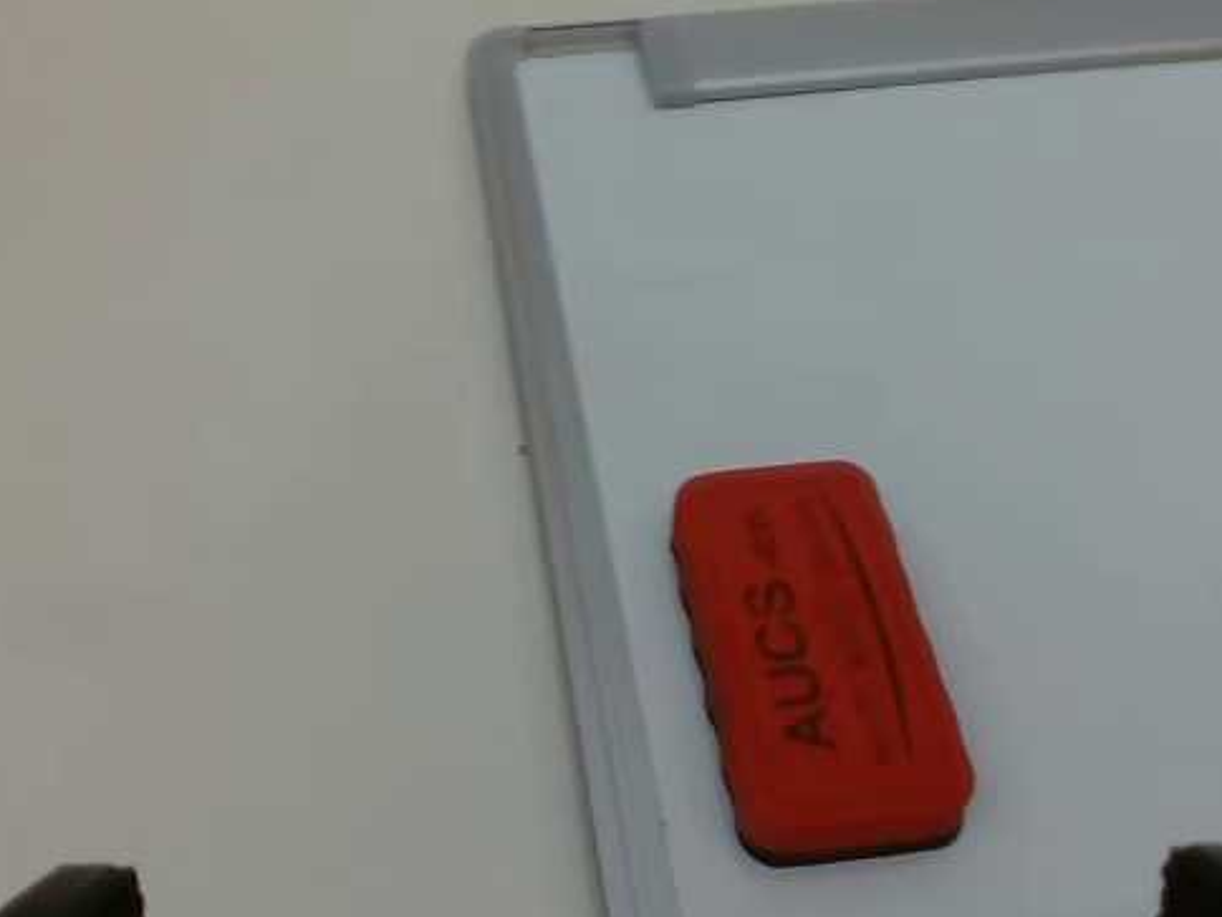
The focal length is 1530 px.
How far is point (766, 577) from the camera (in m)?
0.414
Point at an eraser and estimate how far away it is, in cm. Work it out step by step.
Position in the image: (821, 665)
Endpoints: (776, 468), (868, 856)
Apparent size = sqrt((868 - 776)^2 + (856 - 468)^2) = 399 px
True size: about 11.2 cm
Depth = focal length * true size / apparent size = 1530 * 11.2 / 399 = 42.9 cm
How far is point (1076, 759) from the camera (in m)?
0.407
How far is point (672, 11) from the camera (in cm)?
60.5
